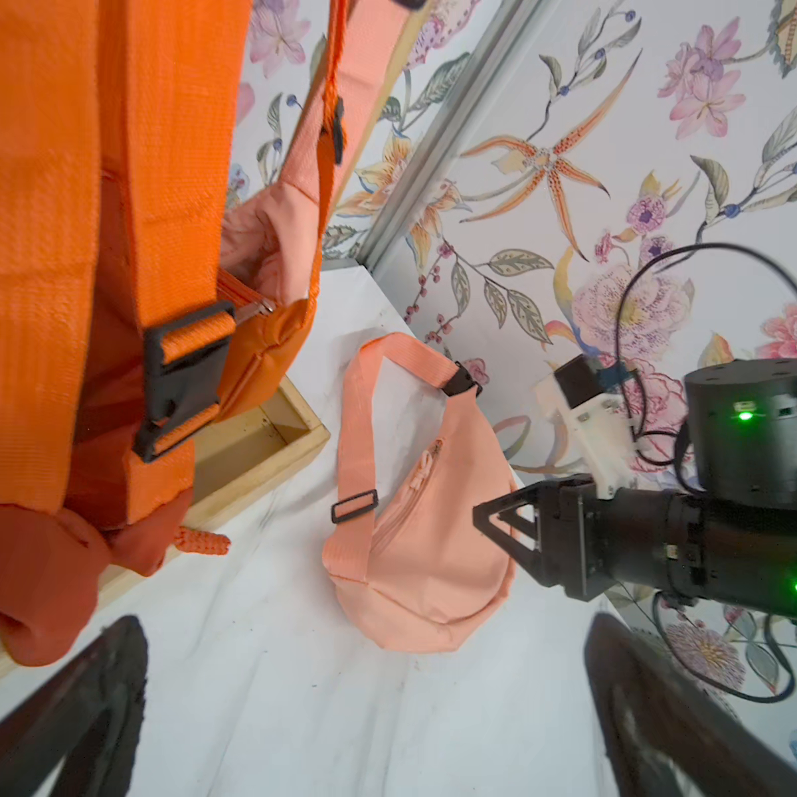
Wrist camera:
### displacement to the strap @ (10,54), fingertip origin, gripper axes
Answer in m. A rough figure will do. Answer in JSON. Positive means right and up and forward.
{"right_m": -0.08, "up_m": 0.10, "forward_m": 0.05}

